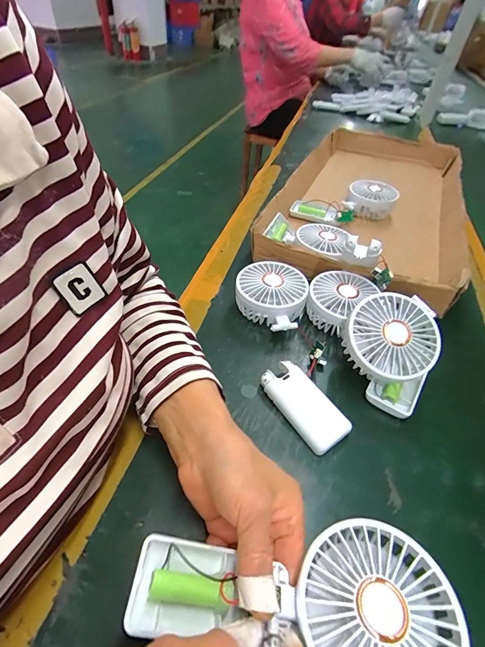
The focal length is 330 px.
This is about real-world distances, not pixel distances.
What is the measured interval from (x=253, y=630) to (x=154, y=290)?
10.42 inches

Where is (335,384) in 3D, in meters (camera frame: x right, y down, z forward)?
(0.099, 0.065, 0.350)

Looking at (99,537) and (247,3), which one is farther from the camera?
(247,3)

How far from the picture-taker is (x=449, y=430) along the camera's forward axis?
31.7cm

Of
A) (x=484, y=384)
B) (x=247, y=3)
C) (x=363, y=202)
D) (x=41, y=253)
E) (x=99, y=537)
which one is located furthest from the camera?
(x=247, y=3)

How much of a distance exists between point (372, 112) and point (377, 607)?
1.39 meters

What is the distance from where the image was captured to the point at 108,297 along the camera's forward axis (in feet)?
0.70

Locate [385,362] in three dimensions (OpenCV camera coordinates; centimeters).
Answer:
(14.4, 3.9, 33.0)

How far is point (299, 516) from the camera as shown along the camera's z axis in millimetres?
218

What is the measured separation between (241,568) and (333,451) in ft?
0.45

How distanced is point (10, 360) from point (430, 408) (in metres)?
0.36

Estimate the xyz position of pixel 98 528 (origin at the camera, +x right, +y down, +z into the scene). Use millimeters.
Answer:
(-106, 151, 243)

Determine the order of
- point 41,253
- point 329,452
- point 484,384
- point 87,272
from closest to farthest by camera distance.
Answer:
point 41,253, point 87,272, point 329,452, point 484,384

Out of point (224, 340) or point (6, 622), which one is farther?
point (224, 340)

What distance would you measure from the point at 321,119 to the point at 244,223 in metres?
0.78

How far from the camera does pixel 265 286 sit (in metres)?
0.39

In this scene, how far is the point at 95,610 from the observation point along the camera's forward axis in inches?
8.37

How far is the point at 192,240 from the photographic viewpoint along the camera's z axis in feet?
6.99

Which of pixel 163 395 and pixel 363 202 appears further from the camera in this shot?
pixel 363 202

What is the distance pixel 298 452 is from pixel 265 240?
0.28 meters

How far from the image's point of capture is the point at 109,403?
21.4 centimetres

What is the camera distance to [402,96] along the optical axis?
125.4 cm

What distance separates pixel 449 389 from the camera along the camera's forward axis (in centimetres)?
36.1
